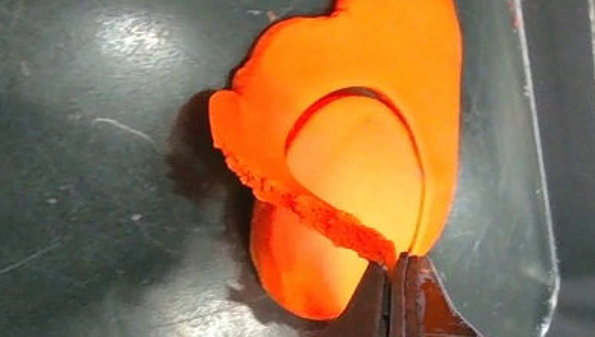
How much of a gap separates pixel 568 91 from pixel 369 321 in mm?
179

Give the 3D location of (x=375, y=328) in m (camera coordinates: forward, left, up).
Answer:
(0.099, -0.012, -0.024)

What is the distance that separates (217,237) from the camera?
0.157 metres

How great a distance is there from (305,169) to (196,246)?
33 mm

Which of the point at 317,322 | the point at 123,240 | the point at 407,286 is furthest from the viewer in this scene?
the point at 317,322

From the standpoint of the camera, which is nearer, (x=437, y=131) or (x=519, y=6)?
(x=437, y=131)

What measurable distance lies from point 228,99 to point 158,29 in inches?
0.82

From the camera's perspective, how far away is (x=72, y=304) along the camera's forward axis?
135 millimetres

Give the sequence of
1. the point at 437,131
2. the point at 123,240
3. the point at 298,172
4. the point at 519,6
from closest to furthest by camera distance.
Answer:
the point at 123,240 → the point at 298,172 → the point at 437,131 → the point at 519,6

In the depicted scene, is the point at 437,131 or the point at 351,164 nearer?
the point at 351,164

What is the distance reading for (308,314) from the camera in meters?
0.177

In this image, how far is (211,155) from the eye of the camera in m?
0.152

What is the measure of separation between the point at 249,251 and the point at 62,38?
0.213 ft

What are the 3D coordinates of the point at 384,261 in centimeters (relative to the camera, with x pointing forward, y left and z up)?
(13.8, -1.9, -2.0)

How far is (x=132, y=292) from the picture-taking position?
0.473 feet

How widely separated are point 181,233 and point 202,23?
4.6 cm

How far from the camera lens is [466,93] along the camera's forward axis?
22.0 centimetres

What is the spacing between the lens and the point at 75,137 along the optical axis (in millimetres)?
131

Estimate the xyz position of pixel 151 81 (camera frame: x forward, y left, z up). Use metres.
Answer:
(0.140, 0.029, 0.018)

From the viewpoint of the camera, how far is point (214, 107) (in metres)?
0.146

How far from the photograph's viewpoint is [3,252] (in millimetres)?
125

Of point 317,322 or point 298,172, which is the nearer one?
point 298,172

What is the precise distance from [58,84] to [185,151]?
3.0 centimetres
